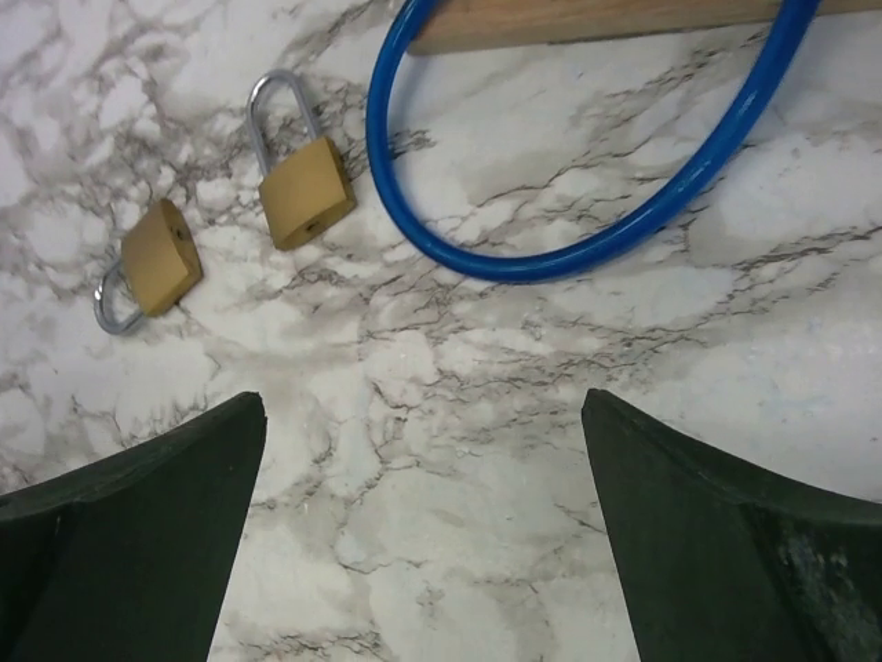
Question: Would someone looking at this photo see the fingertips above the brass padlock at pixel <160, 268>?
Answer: no

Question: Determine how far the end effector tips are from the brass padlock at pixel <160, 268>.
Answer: 11.1 inches

